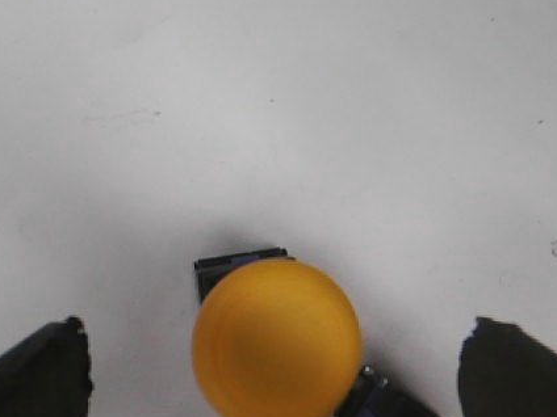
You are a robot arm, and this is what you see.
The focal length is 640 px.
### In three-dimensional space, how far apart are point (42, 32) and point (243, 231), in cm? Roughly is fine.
Around 9 cm.

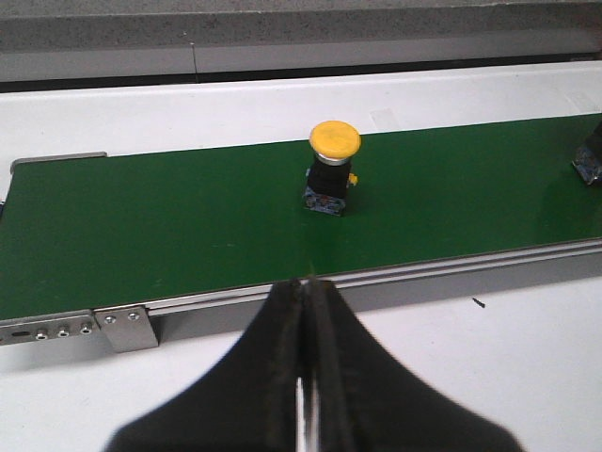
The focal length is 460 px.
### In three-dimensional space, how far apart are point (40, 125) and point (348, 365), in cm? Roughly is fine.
Around 55 cm.

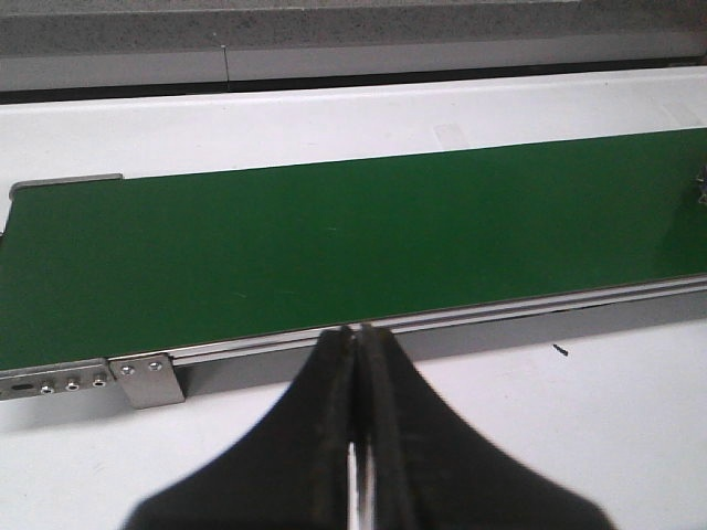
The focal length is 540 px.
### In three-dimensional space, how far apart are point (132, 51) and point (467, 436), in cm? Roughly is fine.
Around 56 cm.

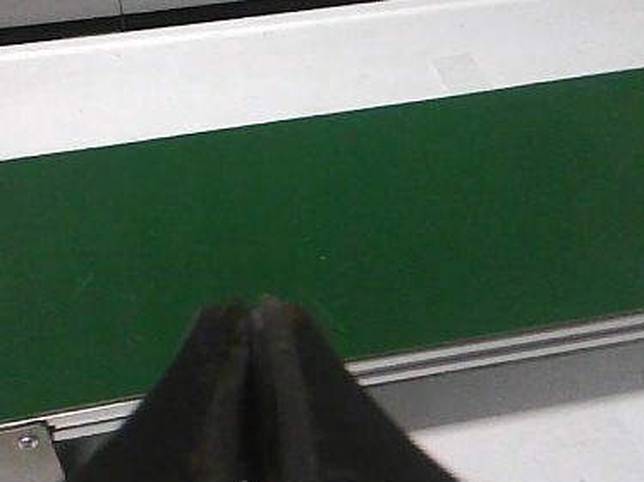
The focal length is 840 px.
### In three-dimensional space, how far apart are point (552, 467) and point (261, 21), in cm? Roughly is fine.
Around 37 cm.

